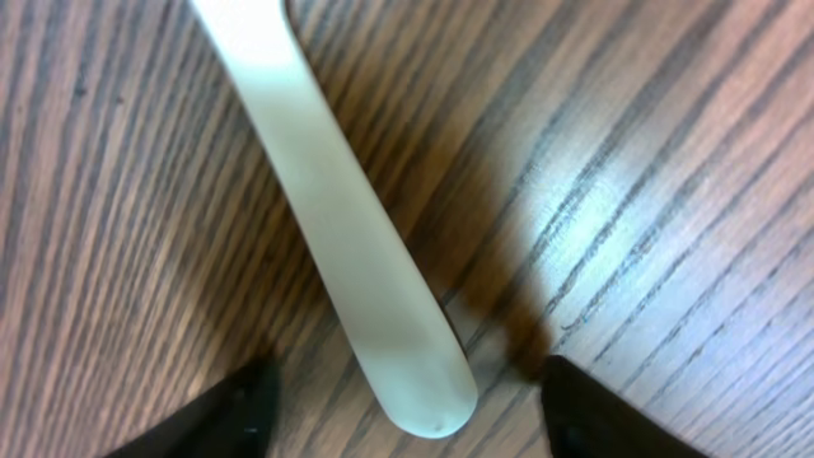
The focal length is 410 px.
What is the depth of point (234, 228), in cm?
8.1
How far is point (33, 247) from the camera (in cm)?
8.1
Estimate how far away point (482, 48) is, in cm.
7.0
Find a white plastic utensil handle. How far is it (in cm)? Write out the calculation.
Position in the image: (344, 255)
Edges: (300, 226), (373, 190)
Size in pixels = sqrt((373 - 300)**2 + (226 - 190)**2) = 81 px
Actual size ~ 1.6 cm
Distance = focal length * actual size / size in pixels = 410 * 1.6 / 81 = 8.1 cm
